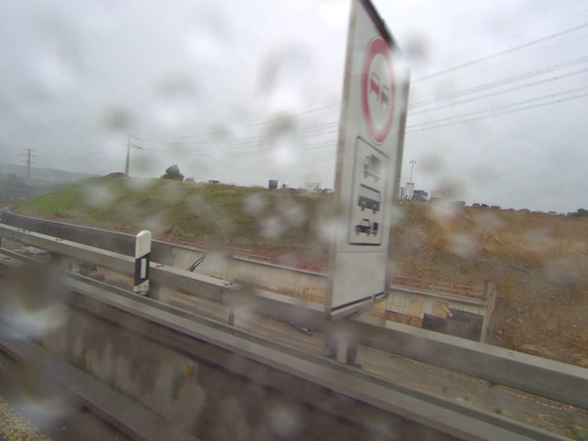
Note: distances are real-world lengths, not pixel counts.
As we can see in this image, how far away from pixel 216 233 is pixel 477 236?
38934mm

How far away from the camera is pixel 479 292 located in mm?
35433

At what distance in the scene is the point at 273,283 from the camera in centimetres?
4503

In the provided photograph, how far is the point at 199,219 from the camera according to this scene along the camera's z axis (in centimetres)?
6692

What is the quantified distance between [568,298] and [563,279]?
2.88 meters

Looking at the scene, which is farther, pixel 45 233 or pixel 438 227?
pixel 438 227

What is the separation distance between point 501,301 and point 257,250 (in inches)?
1214

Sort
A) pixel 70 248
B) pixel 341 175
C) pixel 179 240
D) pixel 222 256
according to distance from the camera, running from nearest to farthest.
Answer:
pixel 341 175 < pixel 70 248 < pixel 222 256 < pixel 179 240

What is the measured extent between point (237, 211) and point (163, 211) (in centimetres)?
2117

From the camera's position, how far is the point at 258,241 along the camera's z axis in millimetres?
53964

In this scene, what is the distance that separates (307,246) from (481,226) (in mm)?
24627

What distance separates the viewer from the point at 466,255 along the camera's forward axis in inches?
1618

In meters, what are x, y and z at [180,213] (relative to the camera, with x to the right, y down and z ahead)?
(-22.67, -1.34, 72.32)

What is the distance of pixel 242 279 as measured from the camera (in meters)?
48.1

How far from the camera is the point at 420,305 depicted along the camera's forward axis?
34.7 metres

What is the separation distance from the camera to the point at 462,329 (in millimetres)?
32265

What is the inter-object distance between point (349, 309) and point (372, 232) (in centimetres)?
3740

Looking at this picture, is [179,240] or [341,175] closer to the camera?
[341,175]

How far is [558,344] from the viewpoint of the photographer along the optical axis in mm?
35805

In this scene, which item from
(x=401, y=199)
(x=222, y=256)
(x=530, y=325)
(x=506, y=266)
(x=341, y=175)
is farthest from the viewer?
(x=222, y=256)

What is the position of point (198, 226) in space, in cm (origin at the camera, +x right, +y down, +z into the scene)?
(-1704, 103, 6425)

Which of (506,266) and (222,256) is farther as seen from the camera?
(222,256)

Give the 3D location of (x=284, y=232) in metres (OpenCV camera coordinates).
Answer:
(-1.45, 1.78, 53.86)
